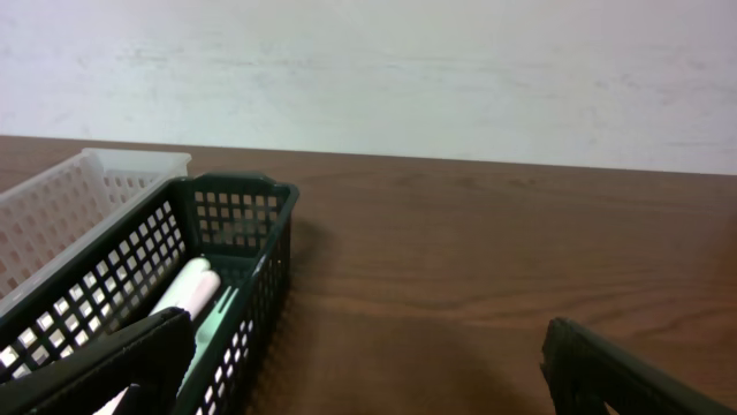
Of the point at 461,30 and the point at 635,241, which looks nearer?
the point at 635,241

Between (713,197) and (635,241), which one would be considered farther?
(713,197)

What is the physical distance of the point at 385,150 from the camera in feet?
1.95

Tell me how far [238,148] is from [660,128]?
2.112ft

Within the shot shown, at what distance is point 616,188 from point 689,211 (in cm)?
8.6

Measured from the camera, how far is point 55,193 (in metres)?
0.35

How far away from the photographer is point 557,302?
1.115ft

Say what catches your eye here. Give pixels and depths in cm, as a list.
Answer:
- dark basket (236, 225): 37.1 cm

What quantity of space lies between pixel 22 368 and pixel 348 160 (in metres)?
0.45

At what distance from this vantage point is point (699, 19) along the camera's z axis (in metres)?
0.46

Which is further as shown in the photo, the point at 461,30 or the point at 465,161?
the point at 465,161

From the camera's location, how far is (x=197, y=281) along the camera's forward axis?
13.43 inches

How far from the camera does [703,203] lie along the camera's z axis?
49.8 cm

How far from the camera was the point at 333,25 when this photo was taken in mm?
505

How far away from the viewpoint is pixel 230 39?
52.8 cm

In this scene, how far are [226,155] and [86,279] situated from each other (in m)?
0.38

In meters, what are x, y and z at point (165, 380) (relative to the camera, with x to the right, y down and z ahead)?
(-0.047, 0.041, 0.086)

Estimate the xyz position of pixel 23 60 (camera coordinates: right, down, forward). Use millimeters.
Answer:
(-531, -226, 577)
